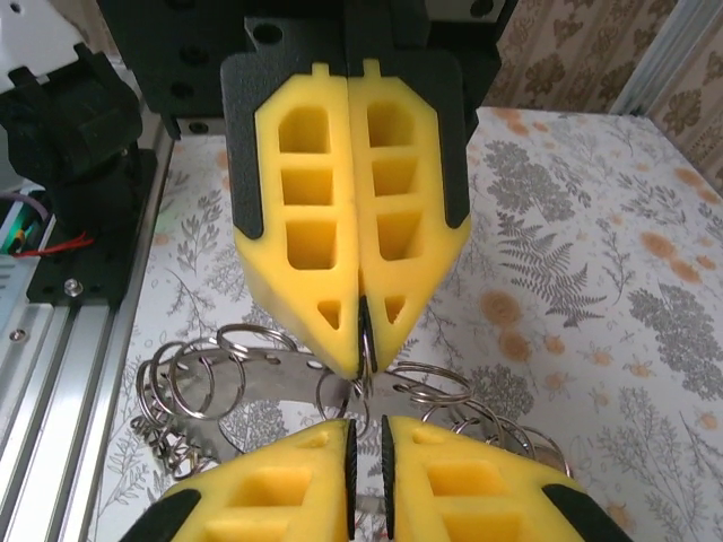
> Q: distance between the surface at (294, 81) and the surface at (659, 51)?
~83.1 centimeters
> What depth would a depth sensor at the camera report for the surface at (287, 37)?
~9.3 centimeters
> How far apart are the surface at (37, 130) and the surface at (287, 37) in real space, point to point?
~29.2 centimeters
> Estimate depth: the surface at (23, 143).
~30.1 centimeters
